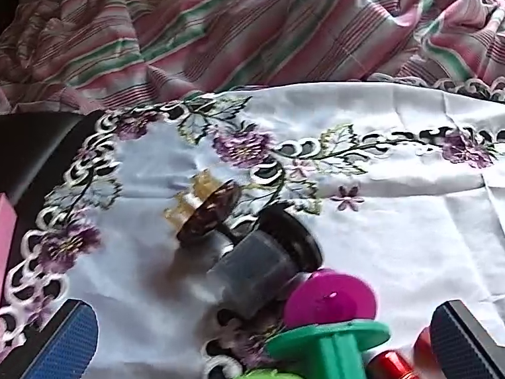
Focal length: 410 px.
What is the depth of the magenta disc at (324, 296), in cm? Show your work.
True span ≈ 5.5 cm
Edge pixels: (285, 301), (373, 291)
Span in the image = sqrt((373 - 285)^2 + (301 - 291)^2) = 89 px
Depth = focal length * true span / span in the image = 410 * 5.5 / 89 = 25.3 cm
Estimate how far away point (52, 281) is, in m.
0.289
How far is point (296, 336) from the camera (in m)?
0.221
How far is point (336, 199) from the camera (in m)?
0.355
